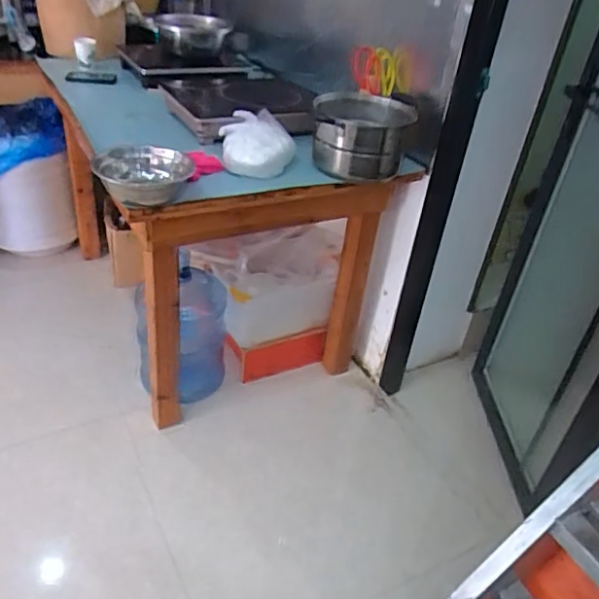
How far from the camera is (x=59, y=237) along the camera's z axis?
2.415 metres

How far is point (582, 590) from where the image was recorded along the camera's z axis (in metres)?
1.195

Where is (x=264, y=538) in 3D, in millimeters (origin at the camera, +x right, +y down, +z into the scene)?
(-93, 622, 1468)

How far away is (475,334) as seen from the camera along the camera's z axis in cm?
209.7

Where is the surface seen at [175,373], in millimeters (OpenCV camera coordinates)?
(-351, 211, 1596)

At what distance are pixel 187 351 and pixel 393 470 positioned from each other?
741 mm

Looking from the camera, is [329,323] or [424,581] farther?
[329,323]

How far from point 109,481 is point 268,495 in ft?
1.451

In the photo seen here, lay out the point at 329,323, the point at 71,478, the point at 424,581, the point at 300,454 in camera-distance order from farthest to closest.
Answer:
the point at 329,323 > the point at 300,454 > the point at 71,478 > the point at 424,581

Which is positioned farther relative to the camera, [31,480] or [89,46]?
[89,46]

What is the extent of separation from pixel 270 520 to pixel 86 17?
1824mm

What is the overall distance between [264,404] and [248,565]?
543 millimetres

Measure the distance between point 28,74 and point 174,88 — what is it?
0.568 meters

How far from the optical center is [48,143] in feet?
7.010

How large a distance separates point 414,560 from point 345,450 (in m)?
0.402

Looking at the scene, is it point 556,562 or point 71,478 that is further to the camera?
point 71,478

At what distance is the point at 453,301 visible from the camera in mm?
2037

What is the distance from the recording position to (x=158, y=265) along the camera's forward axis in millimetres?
1411

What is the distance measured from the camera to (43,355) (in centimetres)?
201.8

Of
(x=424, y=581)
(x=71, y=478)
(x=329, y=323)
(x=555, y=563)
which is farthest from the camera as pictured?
(x=329, y=323)

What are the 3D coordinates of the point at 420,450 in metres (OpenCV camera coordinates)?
(0.379, 0.474, 1.765)

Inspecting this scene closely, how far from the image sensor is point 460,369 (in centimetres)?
205.7

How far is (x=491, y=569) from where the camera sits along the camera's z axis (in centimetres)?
110.3
